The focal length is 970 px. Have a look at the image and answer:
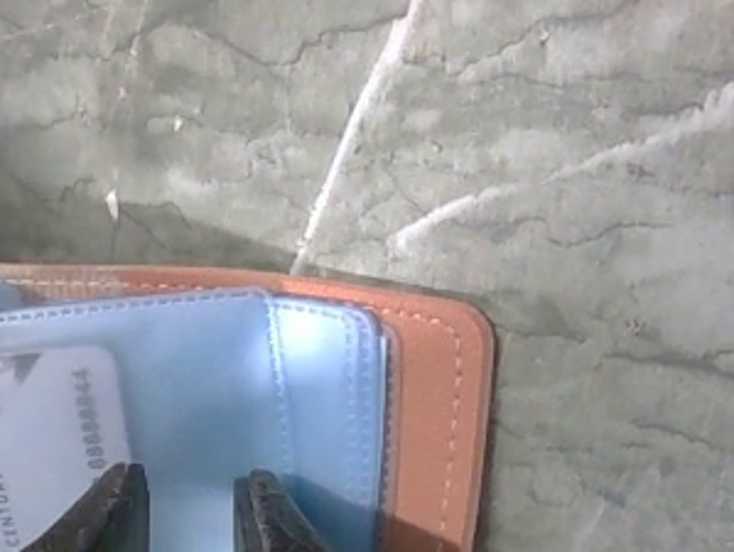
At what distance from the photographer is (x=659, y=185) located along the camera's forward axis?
0.112 m

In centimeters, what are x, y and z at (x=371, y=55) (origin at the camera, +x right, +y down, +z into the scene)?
(0.0, -2.8, 12.7)

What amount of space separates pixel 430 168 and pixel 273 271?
1.20 inches

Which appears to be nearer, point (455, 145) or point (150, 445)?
point (455, 145)

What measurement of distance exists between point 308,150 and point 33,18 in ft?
0.196

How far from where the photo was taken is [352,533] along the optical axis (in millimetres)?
141

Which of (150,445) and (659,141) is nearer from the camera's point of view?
(659,141)

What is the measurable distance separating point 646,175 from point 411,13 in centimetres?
3.5

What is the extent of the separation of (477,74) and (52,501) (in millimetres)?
90

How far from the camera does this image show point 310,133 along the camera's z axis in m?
0.135

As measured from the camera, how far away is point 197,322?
14.2 centimetres

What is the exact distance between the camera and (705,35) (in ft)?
0.349

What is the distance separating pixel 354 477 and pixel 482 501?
0.061ft

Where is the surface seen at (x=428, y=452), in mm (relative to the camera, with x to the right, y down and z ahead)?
(8, 24, 132)

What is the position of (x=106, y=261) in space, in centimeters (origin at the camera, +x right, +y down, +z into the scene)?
(-4.5, -0.3, 16.4)

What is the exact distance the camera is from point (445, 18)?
0.121 metres

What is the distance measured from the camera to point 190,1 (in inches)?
5.58

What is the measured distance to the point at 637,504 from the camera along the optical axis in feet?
0.395

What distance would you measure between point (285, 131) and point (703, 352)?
62mm

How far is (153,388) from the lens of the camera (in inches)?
5.70

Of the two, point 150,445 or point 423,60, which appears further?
point 150,445
